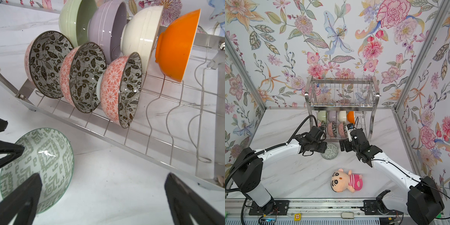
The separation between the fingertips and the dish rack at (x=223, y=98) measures 26 cm.
